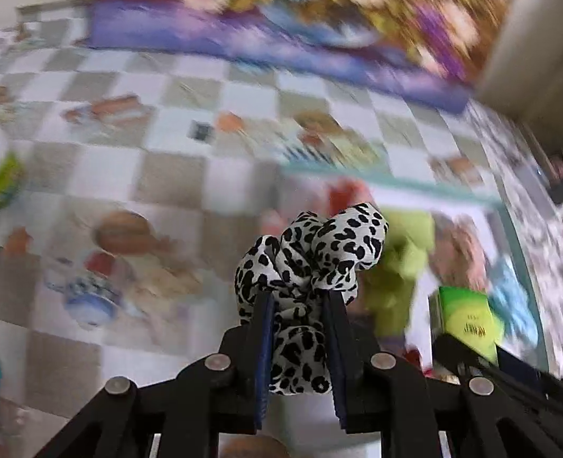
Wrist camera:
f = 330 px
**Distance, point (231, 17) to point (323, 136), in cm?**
Just about 20.2 cm.

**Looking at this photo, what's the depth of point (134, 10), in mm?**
Close to 324 mm.

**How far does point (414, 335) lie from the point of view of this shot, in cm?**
26.2 cm, roughly.

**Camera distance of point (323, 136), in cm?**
I'd say 35.7 cm.

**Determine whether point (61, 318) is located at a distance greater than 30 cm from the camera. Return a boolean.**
false

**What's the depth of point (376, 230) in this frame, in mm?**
129 mm.

